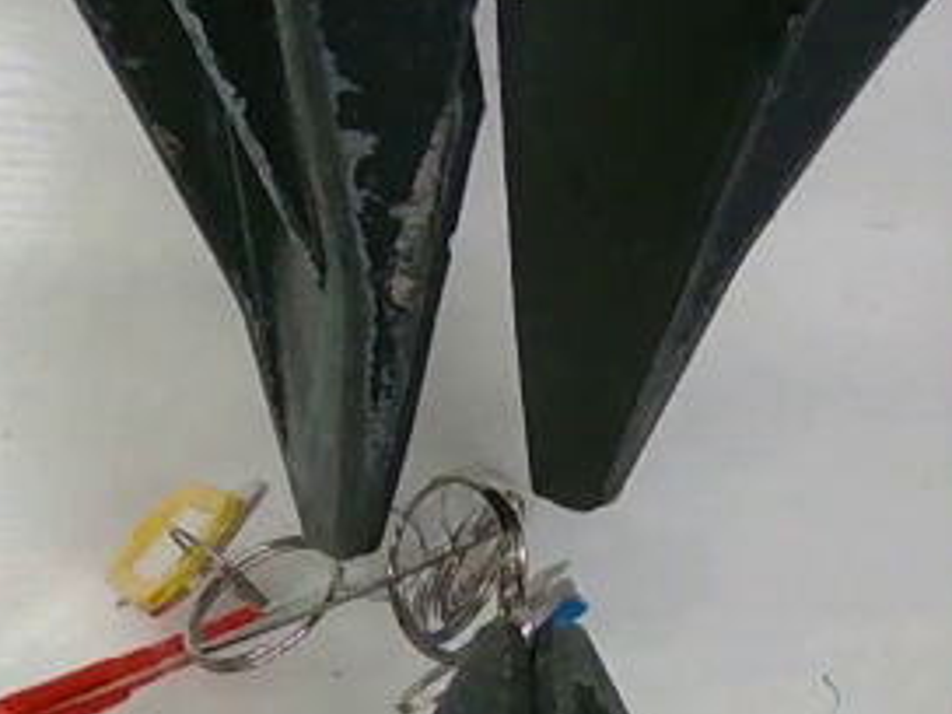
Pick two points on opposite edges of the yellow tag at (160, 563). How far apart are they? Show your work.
Physical span ≈ 3.0 cm
Opposite edges: (129, 607), (216, 488)
Apparent span = √((216 - 129)² + (607 - 488)²) = 147 px
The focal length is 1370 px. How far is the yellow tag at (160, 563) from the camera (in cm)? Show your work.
Distance from the camera = focal length · physical span / apparent span = 1370 · 3.0 / 147 = 28.0 cm
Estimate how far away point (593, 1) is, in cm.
13.7
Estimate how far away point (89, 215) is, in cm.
28.4
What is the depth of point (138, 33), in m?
0.14
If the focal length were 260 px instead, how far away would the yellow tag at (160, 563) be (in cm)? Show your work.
Distance from the camera = focal length · physical span / apparent span = 260 · 3.0 / 147 = 5.3 cm
